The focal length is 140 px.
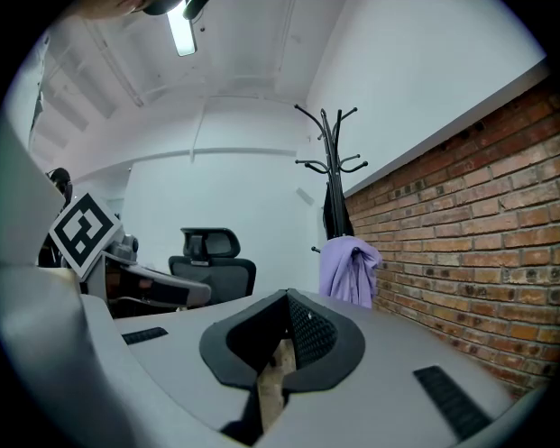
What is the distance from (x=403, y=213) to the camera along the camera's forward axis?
56.0 cm

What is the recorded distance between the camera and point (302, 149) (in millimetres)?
1519

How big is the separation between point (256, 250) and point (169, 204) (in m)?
1.112

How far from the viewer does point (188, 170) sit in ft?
4.399

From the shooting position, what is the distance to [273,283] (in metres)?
1.302

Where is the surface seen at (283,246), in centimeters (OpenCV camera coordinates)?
(3.7, 23.0, 137.2)

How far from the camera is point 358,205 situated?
950 mm

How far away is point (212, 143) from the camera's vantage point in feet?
4.538

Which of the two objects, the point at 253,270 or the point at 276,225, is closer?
the point at 253,270

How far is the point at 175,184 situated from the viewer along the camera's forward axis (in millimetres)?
1304

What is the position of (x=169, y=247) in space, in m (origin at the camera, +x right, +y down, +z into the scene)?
(-1.194, 0.252, 1.228)

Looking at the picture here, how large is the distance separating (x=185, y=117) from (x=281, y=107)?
1351 millimetres

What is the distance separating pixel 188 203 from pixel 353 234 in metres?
1.540

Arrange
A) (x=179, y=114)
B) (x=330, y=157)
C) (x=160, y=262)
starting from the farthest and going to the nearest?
(x=179, y=114)
(x=160, y=262)
(x=330, y=157)

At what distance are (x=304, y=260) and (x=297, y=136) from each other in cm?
148.9

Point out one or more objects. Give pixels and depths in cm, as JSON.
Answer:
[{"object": "rack", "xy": [331, 166], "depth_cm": 51.2}]

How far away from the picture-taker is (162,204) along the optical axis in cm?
126.0

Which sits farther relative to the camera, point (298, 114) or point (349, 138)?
point (298, 114)
